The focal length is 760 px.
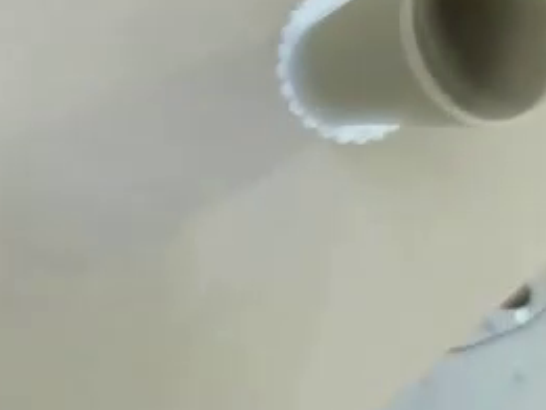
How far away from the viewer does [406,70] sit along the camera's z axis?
306 millimetres

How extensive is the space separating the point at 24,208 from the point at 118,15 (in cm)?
11.8

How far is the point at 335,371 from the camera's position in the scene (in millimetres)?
440

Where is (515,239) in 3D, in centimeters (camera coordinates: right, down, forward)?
(15.6, 2.1, 47.3)

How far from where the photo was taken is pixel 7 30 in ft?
1.27

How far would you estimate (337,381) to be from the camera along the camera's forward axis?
1.443 feet

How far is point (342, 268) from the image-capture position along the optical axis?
17.30 inches

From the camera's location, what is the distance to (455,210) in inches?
18.09

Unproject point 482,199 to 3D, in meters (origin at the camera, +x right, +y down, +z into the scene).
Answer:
(0.131, -0.004, 0.464)

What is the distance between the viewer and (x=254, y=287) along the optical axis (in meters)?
0.43

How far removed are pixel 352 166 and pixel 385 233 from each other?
0.04 metres

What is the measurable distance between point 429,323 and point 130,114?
215 millimetres

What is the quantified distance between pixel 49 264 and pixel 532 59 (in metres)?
0.27

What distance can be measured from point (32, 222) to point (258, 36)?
163mm

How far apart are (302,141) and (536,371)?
48.37 inches

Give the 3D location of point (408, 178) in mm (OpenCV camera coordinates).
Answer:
(81, -16, 451)

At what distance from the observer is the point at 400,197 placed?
450mm

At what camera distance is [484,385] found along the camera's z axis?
4.756 ft
